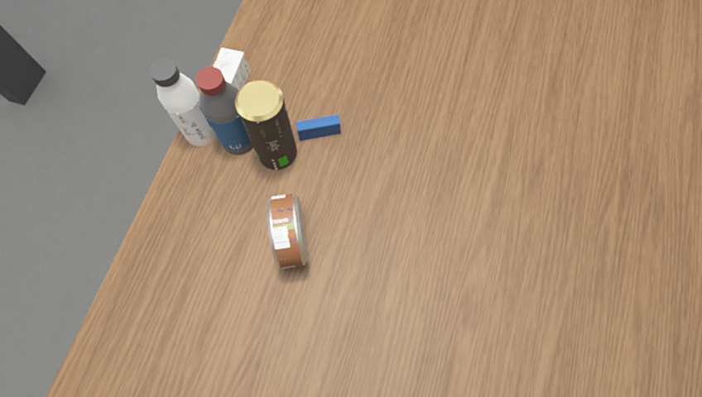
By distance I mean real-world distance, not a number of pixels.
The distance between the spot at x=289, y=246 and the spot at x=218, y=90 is 190mm.
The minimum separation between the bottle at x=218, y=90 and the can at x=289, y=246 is 97mm.
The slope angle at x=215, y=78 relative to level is 0°.
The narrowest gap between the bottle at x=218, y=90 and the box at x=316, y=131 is 56mm.
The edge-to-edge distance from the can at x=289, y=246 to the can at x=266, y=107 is 56mm.
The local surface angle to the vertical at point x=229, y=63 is 90°.
